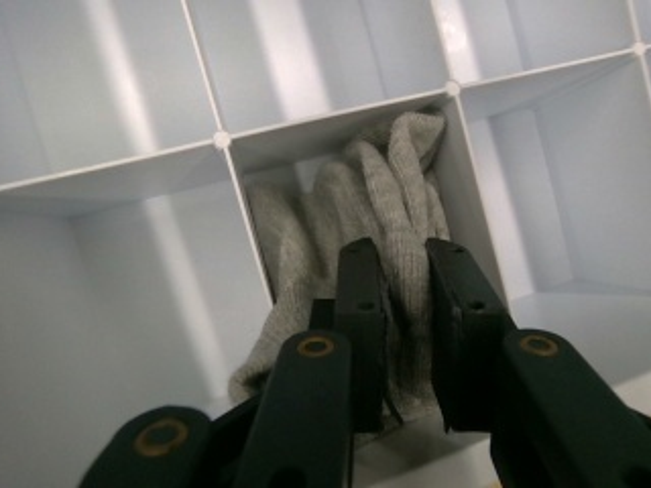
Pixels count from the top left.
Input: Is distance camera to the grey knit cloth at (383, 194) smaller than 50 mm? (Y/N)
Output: N
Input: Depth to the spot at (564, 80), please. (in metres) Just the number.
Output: 0.131
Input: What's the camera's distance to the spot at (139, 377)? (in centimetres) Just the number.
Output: 15.5
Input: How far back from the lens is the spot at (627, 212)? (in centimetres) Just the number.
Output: 13.7
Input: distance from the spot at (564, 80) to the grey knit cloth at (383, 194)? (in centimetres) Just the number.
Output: 8.2
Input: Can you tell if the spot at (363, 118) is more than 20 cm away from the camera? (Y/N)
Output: N
